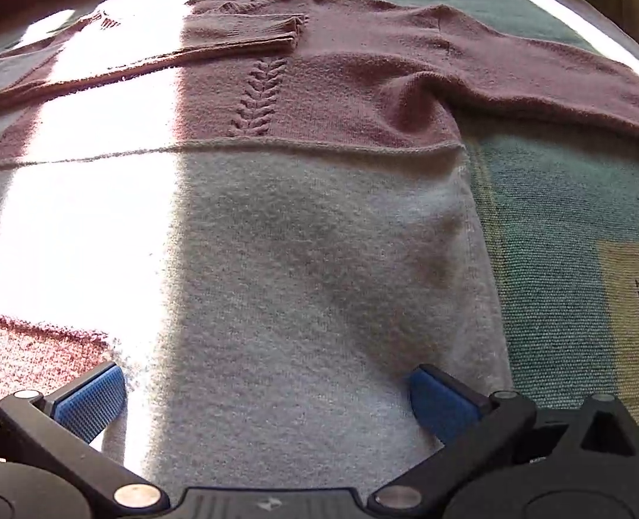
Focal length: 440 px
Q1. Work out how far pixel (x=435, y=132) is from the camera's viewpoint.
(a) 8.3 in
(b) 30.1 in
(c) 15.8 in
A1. (a)

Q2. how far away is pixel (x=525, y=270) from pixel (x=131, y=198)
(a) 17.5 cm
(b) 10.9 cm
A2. (a)

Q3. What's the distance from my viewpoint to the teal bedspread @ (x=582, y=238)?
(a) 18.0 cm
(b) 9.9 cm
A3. (a)

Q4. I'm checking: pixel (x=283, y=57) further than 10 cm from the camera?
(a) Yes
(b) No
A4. (a)

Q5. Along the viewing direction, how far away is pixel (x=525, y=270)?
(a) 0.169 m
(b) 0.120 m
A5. (a)

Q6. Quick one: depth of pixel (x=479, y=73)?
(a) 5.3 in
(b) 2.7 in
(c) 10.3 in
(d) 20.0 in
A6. (c)

